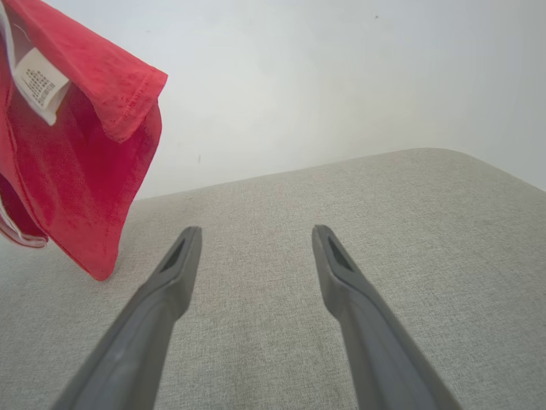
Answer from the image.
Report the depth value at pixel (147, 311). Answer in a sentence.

Pixel (147, 311) appears at a camera distance of 7.0 centimetres.

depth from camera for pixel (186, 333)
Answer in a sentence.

Pixel (186, 333) lies at roughly 20.0 centimetres from the camera.

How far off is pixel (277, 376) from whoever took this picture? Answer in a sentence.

Seen from the camera, pixel (277, 376) lies at a depth of 17.0 centimetres.

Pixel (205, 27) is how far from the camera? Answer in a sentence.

The camera is separated from pixel (205, 27) by 45.4 centimetres.

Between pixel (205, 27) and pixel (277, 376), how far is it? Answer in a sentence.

The straight-line distance between pixel (277, 376) and pixel (205, 27) is 50.3 centimetres.

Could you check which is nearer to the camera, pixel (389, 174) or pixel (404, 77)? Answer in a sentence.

Between pixel (389, 174) and pixel (404, 77), the one closer to the camera is pixel (389, 174).

